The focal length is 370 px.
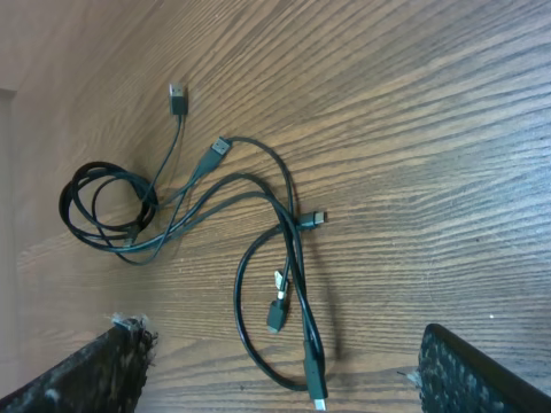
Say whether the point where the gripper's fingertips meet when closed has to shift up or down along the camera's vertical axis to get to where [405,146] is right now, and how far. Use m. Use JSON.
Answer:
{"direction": "up", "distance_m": 0.070}

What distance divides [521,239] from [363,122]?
11.3 cm

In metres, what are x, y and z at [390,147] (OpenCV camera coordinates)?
(0.071, -0.036, 0.225)

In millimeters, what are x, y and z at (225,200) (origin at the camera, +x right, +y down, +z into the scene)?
(-44, -6, 337)

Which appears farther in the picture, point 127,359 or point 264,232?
point 264,232

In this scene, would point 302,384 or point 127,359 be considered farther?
point 302,384

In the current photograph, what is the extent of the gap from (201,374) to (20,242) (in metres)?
0.72

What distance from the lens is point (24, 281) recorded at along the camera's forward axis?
832 mm

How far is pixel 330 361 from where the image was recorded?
0.26 metres

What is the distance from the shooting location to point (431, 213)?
20.7 centimetres

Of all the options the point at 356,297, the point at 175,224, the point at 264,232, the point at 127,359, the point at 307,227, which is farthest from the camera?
the point at 175,224

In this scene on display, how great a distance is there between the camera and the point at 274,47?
0.968 feet

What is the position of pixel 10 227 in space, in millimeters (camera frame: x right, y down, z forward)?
(-620, 50, 893)

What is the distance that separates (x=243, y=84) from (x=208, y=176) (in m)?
0.09

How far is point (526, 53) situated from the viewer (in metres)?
0.17

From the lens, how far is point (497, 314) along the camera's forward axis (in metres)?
0.18

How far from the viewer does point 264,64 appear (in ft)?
0.99

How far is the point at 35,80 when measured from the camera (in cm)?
78.6

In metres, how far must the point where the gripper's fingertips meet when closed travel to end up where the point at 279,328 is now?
0.20

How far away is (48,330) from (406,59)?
77.0 centimetres

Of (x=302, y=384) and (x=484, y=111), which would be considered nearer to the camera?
(x=484, y=111)

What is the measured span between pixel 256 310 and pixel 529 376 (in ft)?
0.63

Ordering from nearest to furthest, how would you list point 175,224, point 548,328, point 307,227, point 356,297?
point 548,328 → point 356,297 → point 307,227 → point 175,224

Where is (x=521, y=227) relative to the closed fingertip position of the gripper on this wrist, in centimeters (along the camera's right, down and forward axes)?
(11.6, -2.4, 8.1)

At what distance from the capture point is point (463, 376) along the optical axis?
0.236ft

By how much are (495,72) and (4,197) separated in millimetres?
1036

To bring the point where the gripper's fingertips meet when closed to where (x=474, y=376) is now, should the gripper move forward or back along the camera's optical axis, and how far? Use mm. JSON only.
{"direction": "back", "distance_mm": 27}
